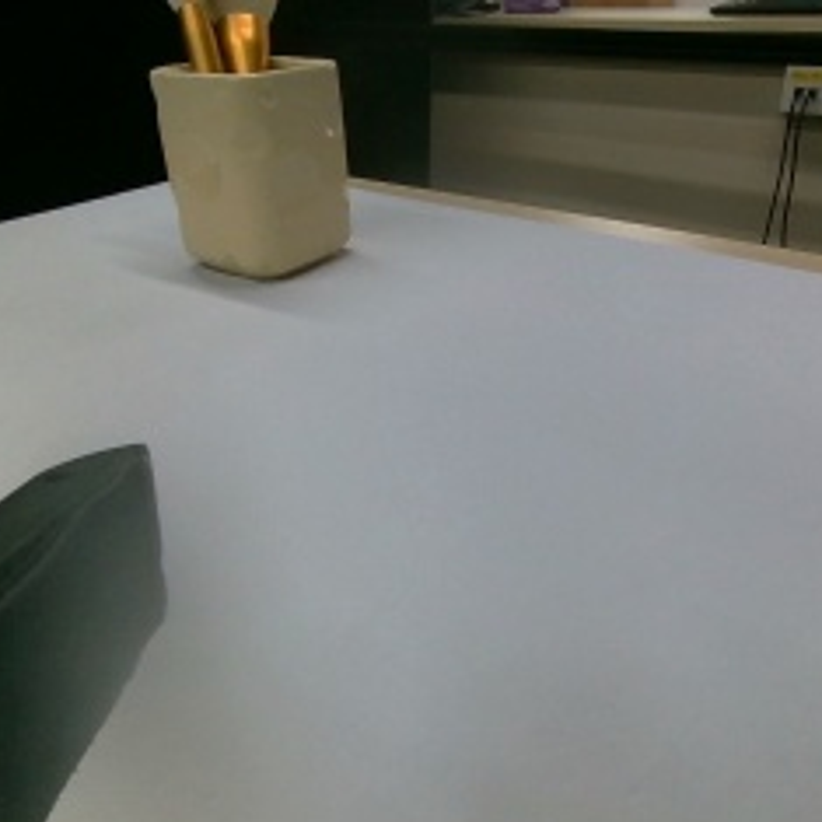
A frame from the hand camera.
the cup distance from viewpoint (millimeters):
394
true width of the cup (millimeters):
96
